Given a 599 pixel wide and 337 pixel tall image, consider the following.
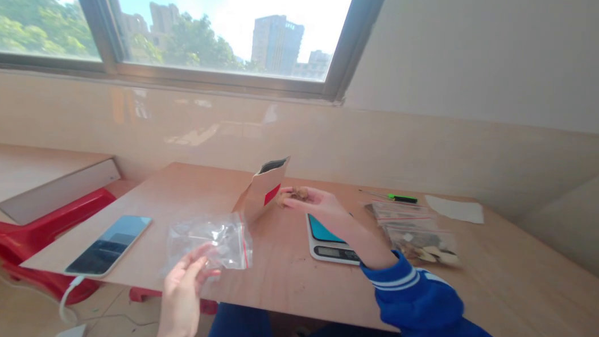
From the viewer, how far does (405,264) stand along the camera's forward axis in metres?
0.274

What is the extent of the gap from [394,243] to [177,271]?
0.471 meters

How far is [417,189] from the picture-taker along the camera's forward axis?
810 mm

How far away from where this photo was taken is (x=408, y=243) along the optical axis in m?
0.500

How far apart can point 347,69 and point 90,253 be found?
2.740 ft

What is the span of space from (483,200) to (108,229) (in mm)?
1181

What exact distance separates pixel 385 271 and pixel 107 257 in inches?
19.10

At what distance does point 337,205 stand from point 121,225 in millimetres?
497

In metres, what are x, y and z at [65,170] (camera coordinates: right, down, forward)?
(-0.861, 0.010, 0.517)

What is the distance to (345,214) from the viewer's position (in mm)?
297

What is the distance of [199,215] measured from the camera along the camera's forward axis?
446 millimetres

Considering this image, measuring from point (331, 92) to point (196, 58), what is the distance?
3.661 meters

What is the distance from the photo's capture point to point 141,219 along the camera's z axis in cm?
39.6

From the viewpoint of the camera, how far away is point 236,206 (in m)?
0.433

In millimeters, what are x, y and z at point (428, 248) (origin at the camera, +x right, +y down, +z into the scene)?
(292, 249, 502)

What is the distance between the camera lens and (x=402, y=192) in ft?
2.584

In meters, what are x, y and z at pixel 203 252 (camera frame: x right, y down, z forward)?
(-0.159, 0.183, 0.278)

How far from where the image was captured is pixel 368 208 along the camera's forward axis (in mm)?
634
